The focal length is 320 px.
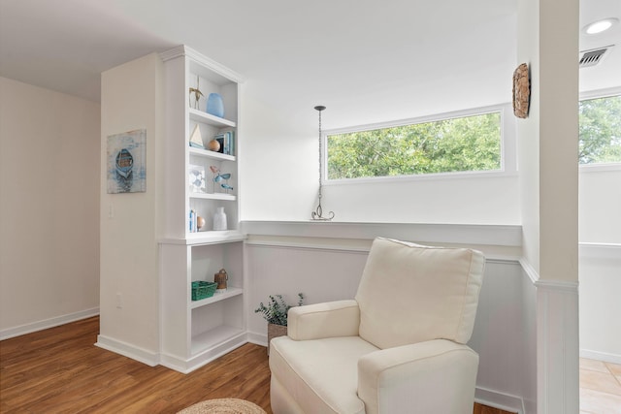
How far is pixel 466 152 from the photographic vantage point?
3.83m

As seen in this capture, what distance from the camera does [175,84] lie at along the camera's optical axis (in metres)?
2.39

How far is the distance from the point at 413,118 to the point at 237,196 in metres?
2.59

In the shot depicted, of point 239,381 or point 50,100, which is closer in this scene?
point 239,381

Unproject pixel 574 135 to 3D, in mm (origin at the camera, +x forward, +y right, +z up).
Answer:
(1118, 928, 252)

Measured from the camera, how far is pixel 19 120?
3.00 metres

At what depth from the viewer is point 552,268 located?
3.79 feet

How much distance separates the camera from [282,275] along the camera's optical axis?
2668 mm

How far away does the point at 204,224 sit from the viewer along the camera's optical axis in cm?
271

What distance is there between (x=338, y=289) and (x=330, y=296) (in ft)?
0.29

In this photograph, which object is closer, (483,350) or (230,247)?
(483,350)

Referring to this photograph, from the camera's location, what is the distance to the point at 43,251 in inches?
124

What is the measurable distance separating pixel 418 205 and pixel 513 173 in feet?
3.54

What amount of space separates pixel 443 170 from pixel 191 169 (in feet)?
9.73

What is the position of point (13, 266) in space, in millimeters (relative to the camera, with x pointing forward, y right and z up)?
(2945, -2749, -547)

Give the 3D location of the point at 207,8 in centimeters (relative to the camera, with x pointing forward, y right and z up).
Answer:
(185, -60, 116)

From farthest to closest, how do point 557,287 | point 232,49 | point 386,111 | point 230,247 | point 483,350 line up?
point 386,111
point 230,247
point 232,49
point 483,350
point 557,287

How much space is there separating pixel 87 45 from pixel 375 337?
9.02 feet

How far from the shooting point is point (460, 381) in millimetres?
1333

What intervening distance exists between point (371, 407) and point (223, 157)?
6.93ft

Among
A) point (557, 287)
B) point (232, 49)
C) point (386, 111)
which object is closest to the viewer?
point (557, 287)

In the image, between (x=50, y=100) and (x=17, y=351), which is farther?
(x=50, y=100)

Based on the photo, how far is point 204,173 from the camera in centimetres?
269
